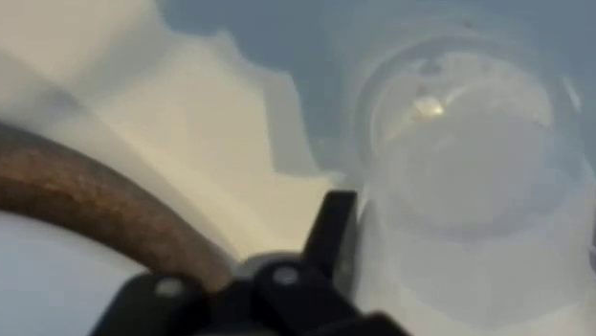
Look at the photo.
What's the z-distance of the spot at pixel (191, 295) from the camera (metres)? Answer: It's roughly 0.114m from the lens.
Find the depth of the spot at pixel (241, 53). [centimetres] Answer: 18.7cm, roughly.
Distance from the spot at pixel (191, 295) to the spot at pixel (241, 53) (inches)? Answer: About 3.5in, straight-line.
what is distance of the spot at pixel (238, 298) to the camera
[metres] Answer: Maybe 0.123m.
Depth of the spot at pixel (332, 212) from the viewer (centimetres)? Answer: About 14.7cm from the camera.
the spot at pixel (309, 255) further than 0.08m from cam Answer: yes
